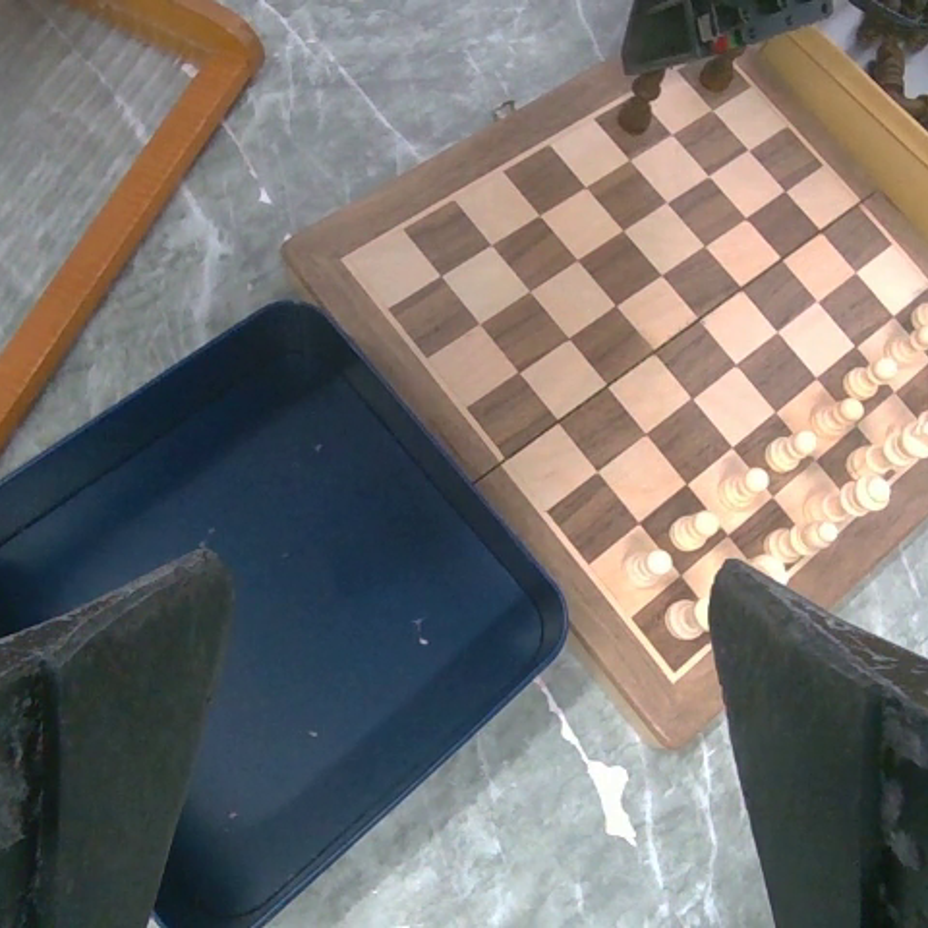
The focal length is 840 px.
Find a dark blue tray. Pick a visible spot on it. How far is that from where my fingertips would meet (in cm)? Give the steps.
Where the fingertips would meet: at (465, 567), depth: about 14.9 cm
Dark blue tray: at (260, 459), depth: about 38.0 cm
Forward = object depth - fingertip depth = 38.0 - 14.9 = 23.1 cm
Right of the fingertips: about -10.3 cm
Down from the fingertips: about -2.2 cm
Total distance = sqrt(forward^2 + right^2 + down^2) = sqrt(23.1^2 + (-10.3)^2 + (-2.2)^2) = 25.4 cm
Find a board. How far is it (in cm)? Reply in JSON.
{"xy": [619, 294], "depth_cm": 40.8}
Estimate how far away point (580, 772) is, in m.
0.369
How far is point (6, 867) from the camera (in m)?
0.083
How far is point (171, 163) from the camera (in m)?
0.392
